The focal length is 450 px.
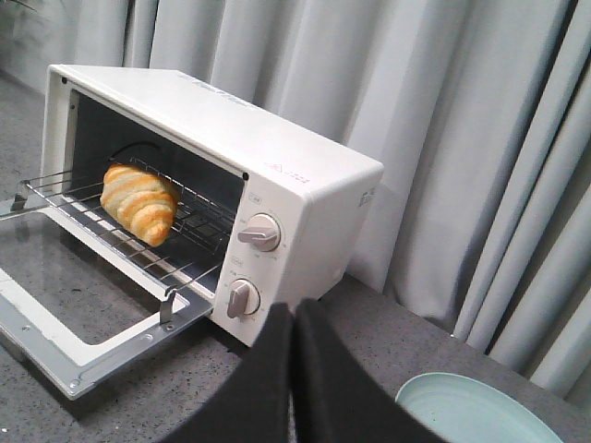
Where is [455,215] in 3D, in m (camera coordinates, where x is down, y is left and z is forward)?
(0.005, -0.218, 0.633)

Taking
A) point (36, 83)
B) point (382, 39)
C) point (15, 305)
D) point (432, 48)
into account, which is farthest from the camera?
point (36, 83)

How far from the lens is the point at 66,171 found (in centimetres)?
57.1

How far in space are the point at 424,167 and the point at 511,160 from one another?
11.9cm

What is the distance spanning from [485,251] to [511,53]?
0.253 metres

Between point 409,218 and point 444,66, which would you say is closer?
point 444,66

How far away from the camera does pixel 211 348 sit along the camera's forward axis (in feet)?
1.588

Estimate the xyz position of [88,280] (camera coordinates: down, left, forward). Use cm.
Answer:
(7.7, 24.0, 51.8)

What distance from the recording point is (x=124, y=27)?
0.868 m

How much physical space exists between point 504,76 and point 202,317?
0.461 m

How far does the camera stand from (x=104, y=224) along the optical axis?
0.546m

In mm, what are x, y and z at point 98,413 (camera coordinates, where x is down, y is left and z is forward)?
(168, 167, 379)

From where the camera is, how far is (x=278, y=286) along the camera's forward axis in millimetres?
431

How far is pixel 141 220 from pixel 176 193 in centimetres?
6.3

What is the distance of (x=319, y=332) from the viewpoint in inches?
3.67

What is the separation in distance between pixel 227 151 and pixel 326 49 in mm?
314

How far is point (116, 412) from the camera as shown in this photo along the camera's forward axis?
38.6cm

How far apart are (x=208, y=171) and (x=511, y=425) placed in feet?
1.573

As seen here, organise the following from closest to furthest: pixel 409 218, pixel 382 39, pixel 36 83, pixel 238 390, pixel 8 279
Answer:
pixel 238 390 < pixel 8 279 < pixel 382 39 < pixel 409 218 < pixel 36 83

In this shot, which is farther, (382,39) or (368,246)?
(368,246)

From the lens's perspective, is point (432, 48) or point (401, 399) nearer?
point (401, 399)

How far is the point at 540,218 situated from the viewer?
568 mm

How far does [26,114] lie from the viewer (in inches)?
35.71
